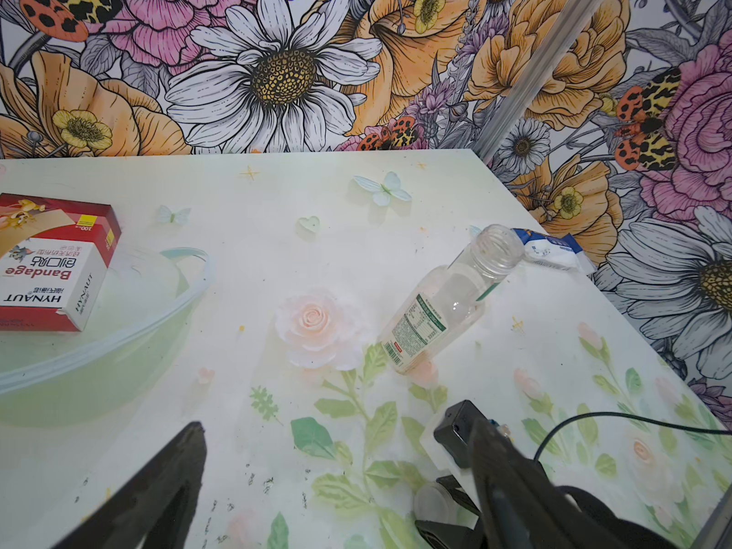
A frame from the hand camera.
Would you say the spot at (258, 517) is behind the spot at (492, 316), depth-wise, from the camera's view?
no

What distance is there between the spot at (373, 188) and the spot at (160, 137)? Round it.
About 36 centimeters apart.

Could you check which is nearer to the camera, the spot at (46, 73) or the spot at (387, 118)?
Should be the spot at (46, 73).

How far away from the viewer does the spot at (373, 188) sit? Round it.
It's roughly 59 centimeters from the lens.

